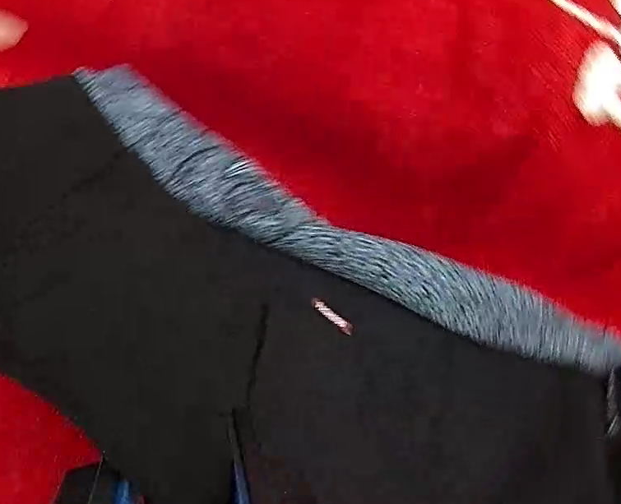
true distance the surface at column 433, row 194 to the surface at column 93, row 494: 22.9 cm
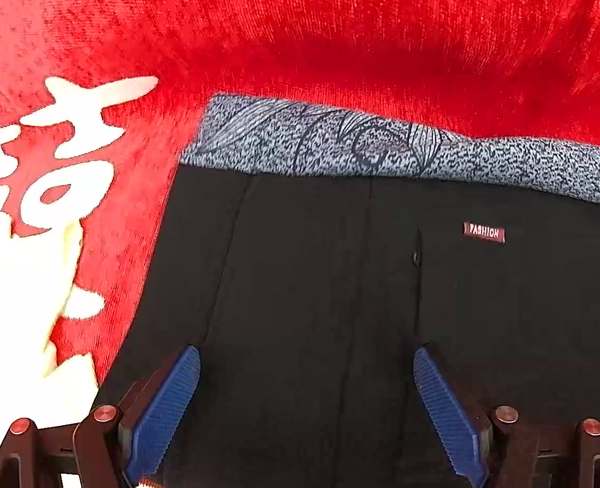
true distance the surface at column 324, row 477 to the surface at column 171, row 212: 13.0 cm
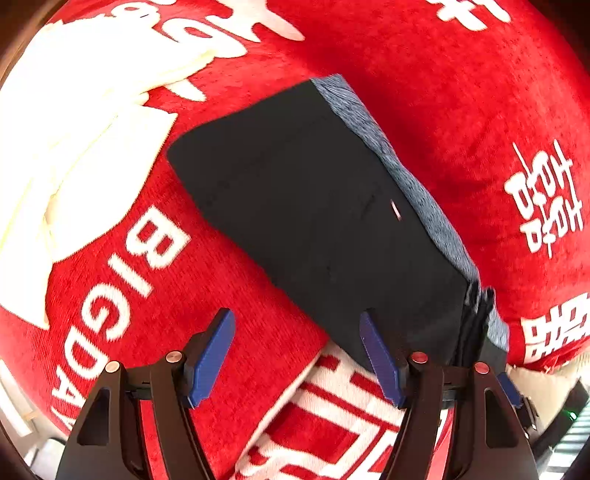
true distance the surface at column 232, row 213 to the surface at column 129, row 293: 7.7 cm
